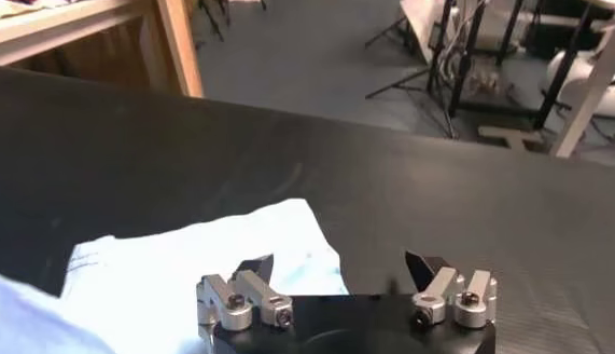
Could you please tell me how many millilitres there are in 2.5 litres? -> 2,500 millilitres
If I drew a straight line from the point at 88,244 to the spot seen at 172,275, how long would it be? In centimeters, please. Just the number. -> 6.7
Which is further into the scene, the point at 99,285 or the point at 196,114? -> point at 196,114
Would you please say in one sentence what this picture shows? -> An open two-fingered gripper is above a black tabletop with pale fabric lying on it, in a room with furniture and stands behind.
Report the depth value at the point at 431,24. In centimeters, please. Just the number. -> 271.4
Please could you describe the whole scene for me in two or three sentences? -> A dark tabletop fills much of the view, with white fabric on it and some light blue fabric at the lower left. Two gripper fingers with metal joints reach in from the bottom edge. Beyond the table are a grey floor, wooden furniture on the left, and black stands and frames on the right.
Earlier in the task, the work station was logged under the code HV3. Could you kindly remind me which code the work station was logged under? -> HV3
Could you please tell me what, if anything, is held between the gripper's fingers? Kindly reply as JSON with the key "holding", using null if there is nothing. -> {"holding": null}
